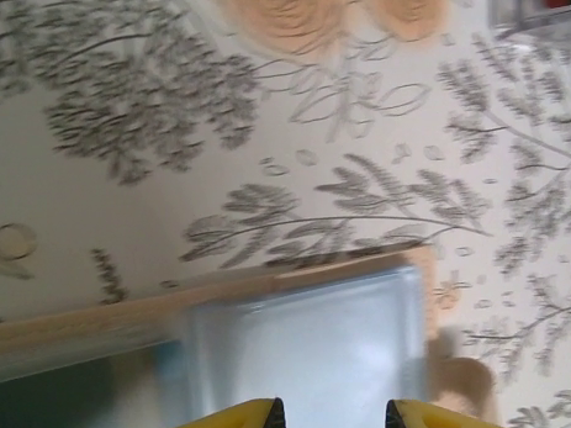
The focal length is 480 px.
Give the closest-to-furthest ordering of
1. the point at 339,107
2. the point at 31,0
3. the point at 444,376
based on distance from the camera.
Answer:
the point at 31,0
the point at 339,107
the point at 444,376

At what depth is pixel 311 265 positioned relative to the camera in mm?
136

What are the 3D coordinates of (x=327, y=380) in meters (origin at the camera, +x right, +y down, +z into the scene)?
(0.012, 0.046, 0.130)

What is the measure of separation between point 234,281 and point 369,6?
87 mm

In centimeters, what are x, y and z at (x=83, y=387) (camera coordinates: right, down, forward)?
(-4.1, 3.6, 10.0)

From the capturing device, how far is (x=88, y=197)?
0.109 metres

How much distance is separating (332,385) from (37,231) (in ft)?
0.270

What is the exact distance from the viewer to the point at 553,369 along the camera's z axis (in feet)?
0.633

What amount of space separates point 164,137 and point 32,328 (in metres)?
0.050

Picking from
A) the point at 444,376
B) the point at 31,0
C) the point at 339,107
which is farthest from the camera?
the point at 444,376

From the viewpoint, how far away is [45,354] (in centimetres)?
9.7

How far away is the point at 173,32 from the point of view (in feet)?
0.380

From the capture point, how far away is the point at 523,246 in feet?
0.587

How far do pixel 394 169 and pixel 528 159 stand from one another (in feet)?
0.219

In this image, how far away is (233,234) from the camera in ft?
0.409

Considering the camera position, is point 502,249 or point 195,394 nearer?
point 195,394

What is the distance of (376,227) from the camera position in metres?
0.146

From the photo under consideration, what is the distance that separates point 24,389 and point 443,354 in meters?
0.126

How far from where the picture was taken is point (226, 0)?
121 mm

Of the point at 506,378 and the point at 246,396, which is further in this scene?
the point at 506,378

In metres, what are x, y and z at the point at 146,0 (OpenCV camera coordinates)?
(-0.031, -0.047, 0.113)

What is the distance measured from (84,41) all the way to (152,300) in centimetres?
5.9

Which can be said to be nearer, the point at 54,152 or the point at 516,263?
the point at 54,152
